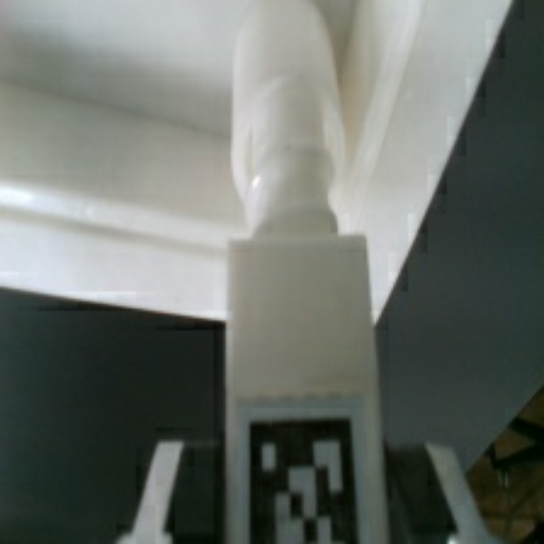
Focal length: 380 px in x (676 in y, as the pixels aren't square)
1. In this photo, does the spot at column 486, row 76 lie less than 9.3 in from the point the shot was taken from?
yes
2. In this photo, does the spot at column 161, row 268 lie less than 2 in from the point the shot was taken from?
no
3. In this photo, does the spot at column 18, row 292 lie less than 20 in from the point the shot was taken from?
yes
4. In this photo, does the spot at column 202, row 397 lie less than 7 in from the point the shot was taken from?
no
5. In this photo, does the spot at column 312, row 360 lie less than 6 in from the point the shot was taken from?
yes
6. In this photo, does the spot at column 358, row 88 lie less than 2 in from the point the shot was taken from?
no
